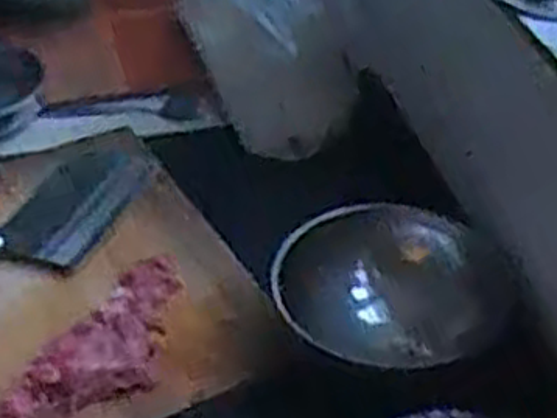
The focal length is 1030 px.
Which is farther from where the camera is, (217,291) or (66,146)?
(66,146)

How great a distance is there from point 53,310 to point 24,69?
1.188 feet

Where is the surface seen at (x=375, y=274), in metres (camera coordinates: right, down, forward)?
(0.076, 0.051, 0.807)

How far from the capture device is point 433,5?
0.957 m

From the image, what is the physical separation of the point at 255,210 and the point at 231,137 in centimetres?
8.2

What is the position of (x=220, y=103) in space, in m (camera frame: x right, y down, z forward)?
(-0.059, -0.108, 1.052)

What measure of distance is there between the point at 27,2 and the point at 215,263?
1.581ft

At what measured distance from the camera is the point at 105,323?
0.800 metres

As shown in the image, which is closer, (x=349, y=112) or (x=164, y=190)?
(x=164, y=190)

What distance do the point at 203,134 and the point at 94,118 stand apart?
0.366 feet

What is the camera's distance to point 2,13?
3.747 ft

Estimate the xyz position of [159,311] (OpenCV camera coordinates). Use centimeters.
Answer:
(-9.3, 8.0, 81.0)

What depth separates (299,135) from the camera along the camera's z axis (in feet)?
3.434

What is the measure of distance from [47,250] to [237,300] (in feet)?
0.588

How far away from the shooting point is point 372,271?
2.648 ft

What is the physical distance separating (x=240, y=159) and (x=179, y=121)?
0.073m

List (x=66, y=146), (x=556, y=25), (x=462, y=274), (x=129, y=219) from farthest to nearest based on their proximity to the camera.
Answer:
(x=66, y=146) > (x=129, y=219) > (x=462, y=274) > (x=556, y=25)

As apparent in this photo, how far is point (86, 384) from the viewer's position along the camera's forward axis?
745mm

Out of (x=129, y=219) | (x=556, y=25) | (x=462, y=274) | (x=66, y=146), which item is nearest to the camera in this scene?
(x=556, y=25)

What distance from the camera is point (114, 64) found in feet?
3.894

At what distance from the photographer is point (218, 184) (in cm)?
106.3

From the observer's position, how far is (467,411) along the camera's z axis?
27.25 inches

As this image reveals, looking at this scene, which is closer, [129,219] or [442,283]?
[442,283]
